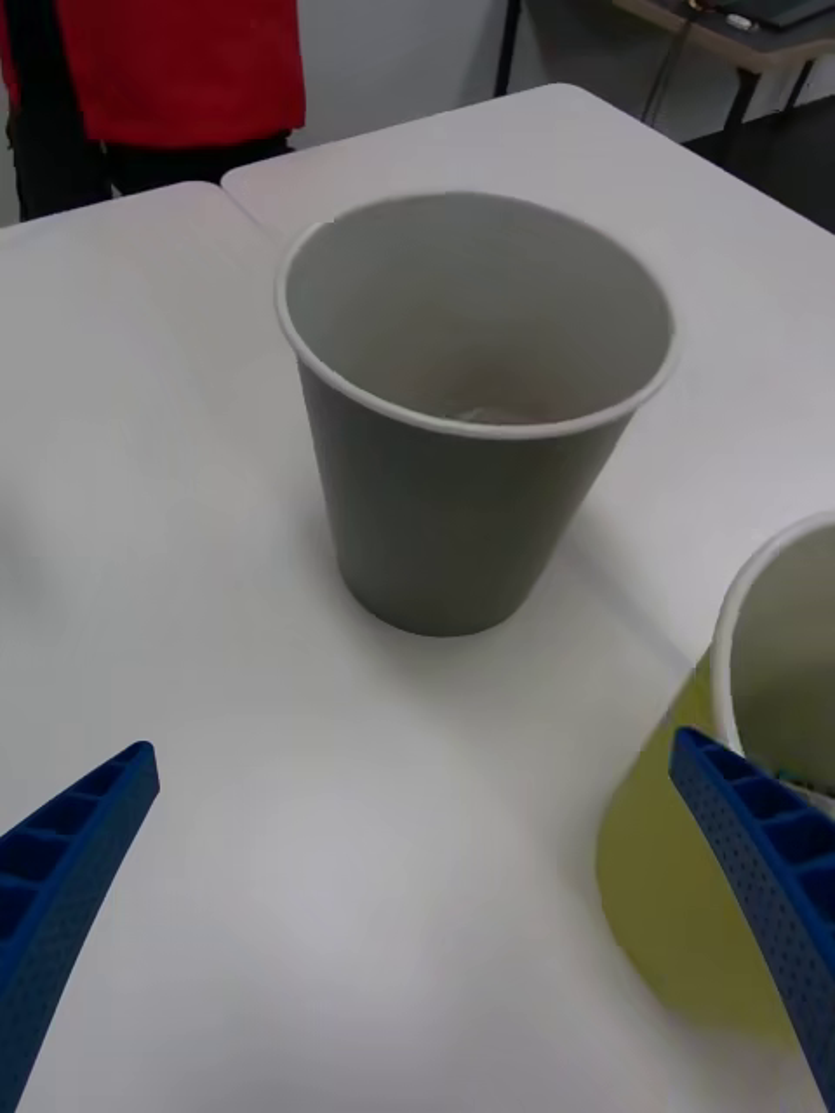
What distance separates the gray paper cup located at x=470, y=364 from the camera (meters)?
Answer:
Close to 0.487 m.
